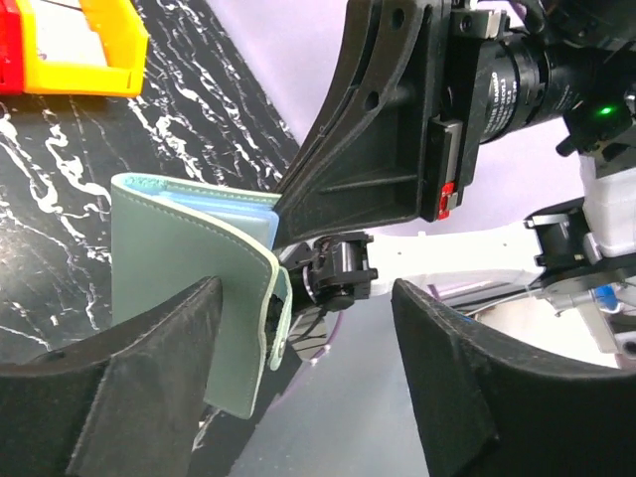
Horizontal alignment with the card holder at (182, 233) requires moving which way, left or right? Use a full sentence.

To grasp the card holder, the jaws have to slide left.

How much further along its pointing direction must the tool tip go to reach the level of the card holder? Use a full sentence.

The remaining forward travel before the fingers are even with the card holder is 0.015 m.

